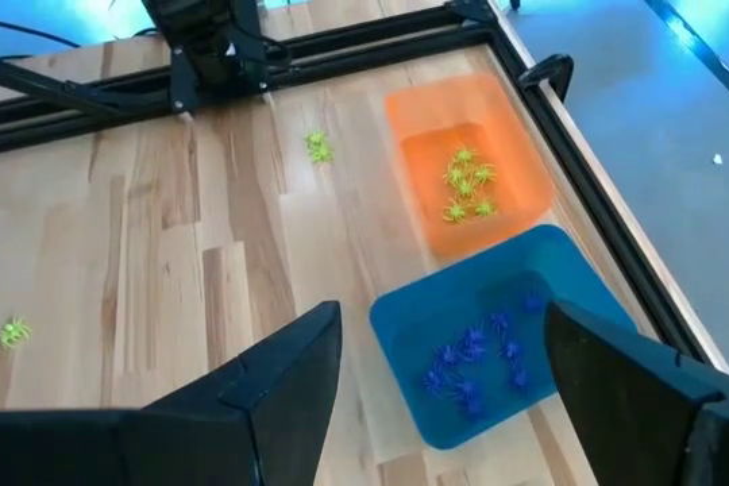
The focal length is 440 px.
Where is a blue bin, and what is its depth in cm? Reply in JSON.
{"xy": [532, 269], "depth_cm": 43.2}
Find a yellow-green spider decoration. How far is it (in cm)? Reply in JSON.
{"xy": [16, 331], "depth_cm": 42.8}
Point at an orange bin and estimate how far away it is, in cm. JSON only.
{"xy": [451, 115], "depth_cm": 53.7}
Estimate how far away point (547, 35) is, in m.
1.93
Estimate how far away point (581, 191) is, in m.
0.47
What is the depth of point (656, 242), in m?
1.40
